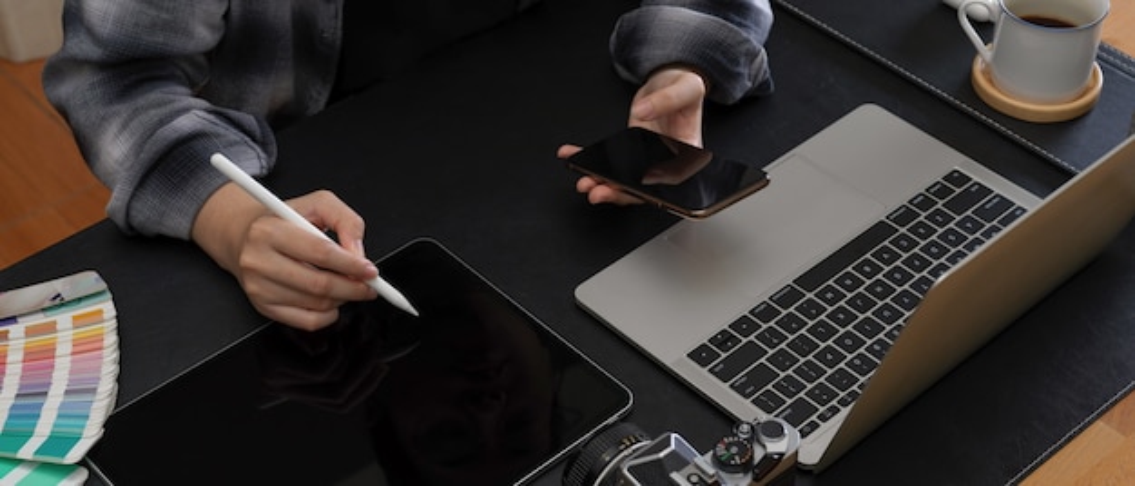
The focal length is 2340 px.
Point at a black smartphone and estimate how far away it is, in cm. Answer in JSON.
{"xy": [668, 173], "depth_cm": 160.0}
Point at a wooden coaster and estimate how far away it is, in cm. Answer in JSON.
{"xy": [1034, 107], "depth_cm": 170.0}
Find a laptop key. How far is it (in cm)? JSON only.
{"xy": [845, 256], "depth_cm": 158.4}
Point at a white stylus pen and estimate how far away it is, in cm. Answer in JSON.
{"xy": [300, 222], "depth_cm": 154.1}
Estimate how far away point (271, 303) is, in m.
1.541
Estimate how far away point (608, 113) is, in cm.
171.6
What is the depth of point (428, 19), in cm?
190.7
